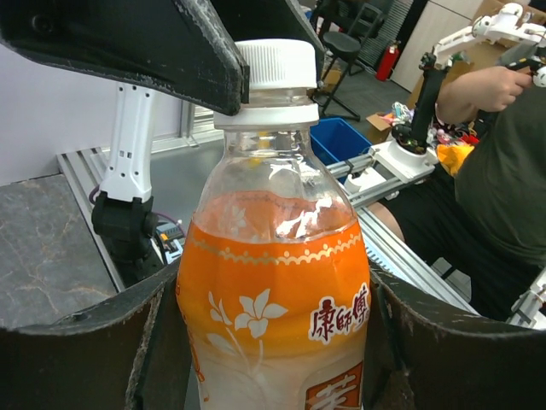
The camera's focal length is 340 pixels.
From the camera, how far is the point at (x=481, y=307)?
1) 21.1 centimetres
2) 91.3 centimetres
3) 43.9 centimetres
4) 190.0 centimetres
2) 91.3 centimetres
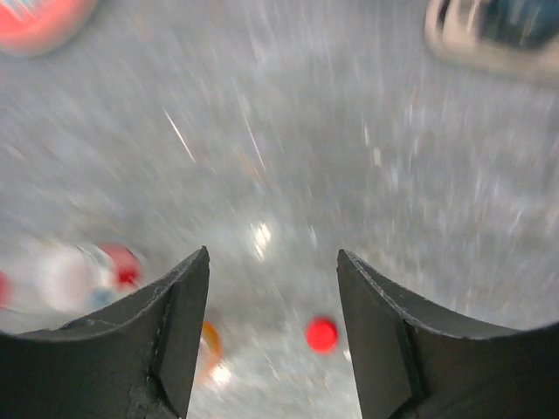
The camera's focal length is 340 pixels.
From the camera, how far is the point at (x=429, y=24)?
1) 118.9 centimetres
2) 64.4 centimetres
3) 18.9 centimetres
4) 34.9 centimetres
4) 34.9 centimetres
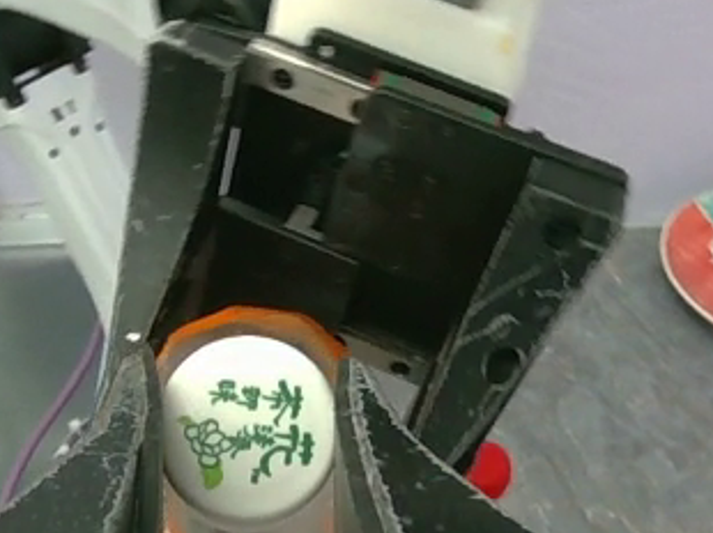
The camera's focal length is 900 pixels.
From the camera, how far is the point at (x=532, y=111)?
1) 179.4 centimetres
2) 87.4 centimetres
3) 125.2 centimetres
2) 87.4 centimetres
